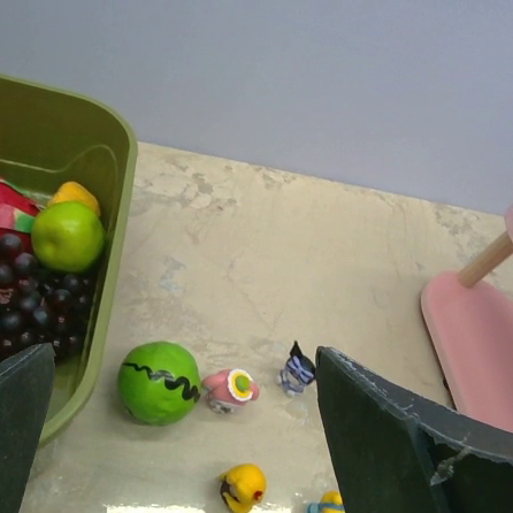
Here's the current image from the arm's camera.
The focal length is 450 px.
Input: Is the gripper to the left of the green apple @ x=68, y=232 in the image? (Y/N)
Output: N
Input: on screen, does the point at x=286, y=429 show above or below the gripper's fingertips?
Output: below
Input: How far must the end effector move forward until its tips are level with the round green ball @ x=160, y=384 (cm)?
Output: 11.9 centimeters
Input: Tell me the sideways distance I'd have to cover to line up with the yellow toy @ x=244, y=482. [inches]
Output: right: 1.6 inches
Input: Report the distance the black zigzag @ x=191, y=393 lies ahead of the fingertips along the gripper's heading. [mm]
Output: 120 millimeters
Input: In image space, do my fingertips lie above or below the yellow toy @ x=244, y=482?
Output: above
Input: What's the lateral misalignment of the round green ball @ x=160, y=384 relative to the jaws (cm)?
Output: left: 3.3 centimeters
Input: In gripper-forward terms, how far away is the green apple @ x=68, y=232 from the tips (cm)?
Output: 23.5 centimeters
